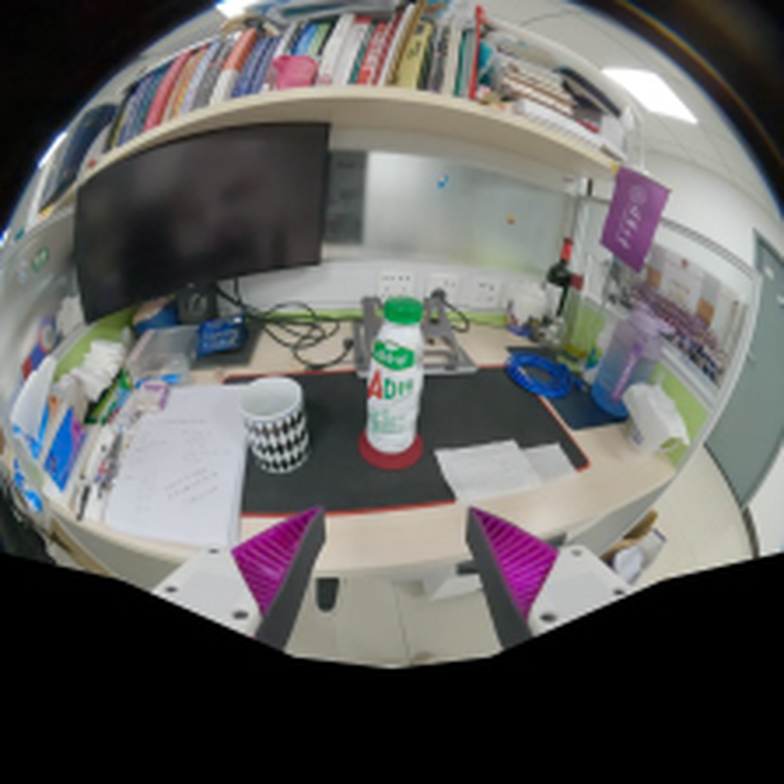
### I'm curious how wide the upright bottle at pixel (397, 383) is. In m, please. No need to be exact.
Approx. 0.06 m.

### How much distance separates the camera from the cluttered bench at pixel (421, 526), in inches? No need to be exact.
Approx. 13 in.

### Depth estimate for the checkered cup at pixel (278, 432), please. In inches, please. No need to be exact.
Approx. 13 in.

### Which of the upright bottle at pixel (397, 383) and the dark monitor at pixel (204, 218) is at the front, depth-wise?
The upright bottle.

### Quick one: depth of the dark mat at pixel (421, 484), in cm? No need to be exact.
Approx. 37 cm.

